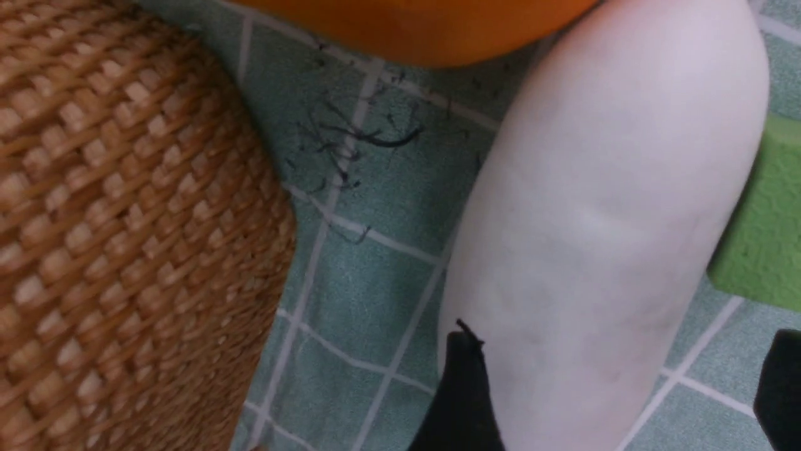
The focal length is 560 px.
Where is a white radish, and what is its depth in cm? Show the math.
Pixel: (601, 220)
Edge pixels: (485, 161), (707, 262)
Apparent size = sqrt((707 - 485)^2 + (262 - 161)^2) = 244 px
Actual size: about 5.2 cm
Depth = focal length * actual size / apparent size = 560 * 5.2 / 244 = 11.9 cm
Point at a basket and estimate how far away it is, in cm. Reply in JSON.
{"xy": [126, 220], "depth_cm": 12.7}
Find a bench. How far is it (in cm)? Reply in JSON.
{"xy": [375, 276], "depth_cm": 19.3}
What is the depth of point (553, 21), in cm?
11.7
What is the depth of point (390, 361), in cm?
20.3
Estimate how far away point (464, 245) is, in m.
0.135
